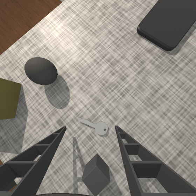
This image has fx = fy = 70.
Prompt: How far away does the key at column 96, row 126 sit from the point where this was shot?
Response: Approx. 11.5 cm

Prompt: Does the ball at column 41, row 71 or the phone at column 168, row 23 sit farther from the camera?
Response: The phone

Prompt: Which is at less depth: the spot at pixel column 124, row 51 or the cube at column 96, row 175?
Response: The cube at column 96, row 175

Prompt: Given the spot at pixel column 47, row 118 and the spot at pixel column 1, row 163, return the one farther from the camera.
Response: The spot at pixel column 1, row 163

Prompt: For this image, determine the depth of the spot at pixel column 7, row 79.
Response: Approx. 13.6 cm

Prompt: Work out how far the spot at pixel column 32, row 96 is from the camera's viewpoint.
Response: Approx. 13.0 cm

